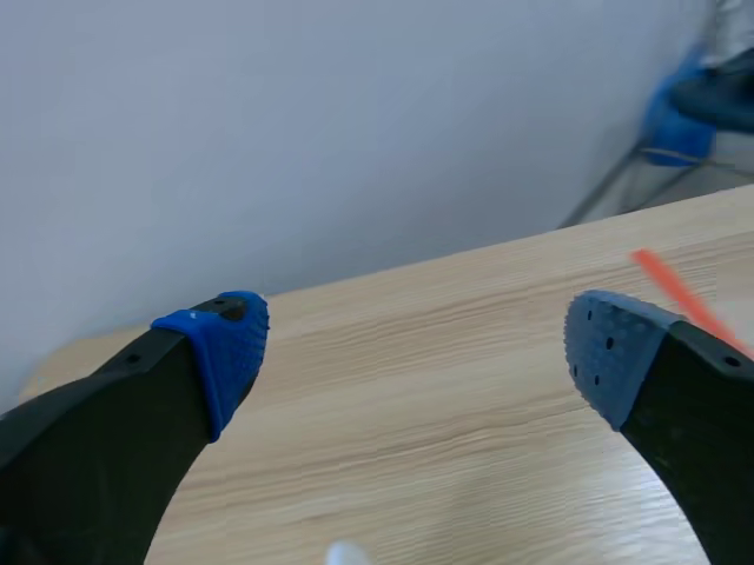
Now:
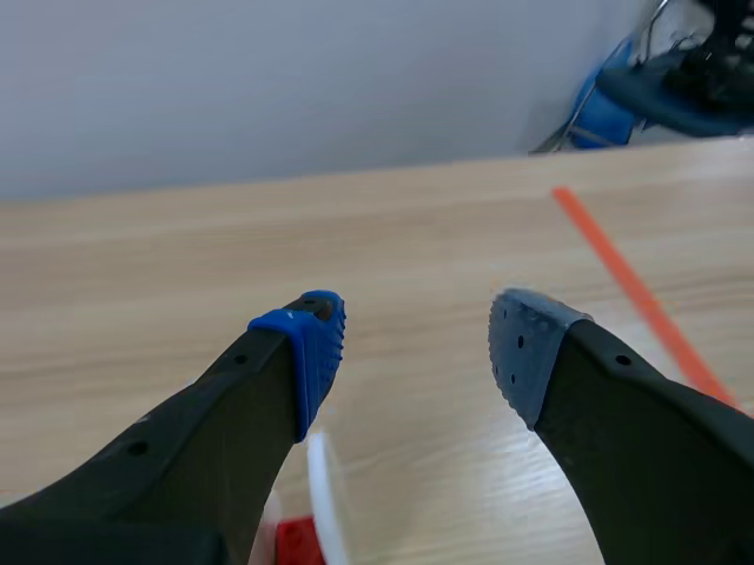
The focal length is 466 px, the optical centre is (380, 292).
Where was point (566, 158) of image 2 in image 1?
[643, 213]
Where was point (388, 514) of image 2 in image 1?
out of view
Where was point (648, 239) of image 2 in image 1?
[748, 296]
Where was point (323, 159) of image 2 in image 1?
[397, 227]
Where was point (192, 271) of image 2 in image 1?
[298, 376]
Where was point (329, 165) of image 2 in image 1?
[403, 231]
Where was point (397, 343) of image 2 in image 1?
[496, 436]
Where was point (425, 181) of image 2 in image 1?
[502, 259]
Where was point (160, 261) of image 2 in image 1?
[270, 369]
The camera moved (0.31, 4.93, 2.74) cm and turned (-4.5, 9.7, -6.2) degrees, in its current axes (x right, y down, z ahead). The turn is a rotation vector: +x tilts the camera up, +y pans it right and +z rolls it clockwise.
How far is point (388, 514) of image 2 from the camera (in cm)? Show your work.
Same point in image 1: out of view, so can't triangulate
Depth by eye ~ 25.4 cm
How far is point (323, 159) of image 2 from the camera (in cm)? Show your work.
Same point in image 1: (397, 227)
Lens distortion: small
Without the rotation = (397, 227) rotated by (4.5, -9.7, 6.2) degrees = (327, 187)
Shift in y = 187 - 159 = 28 px
Pixels from centre = 187 - 292 = -105 px
Depth = (focal length * move down - pixels from centre * move ahead) / shift = (466 * 4.93 - (-105) * 2.74) / 28 = (2297.38 - (-287.7)) / 28 = 2585.08 / 28 = 92.3 cm
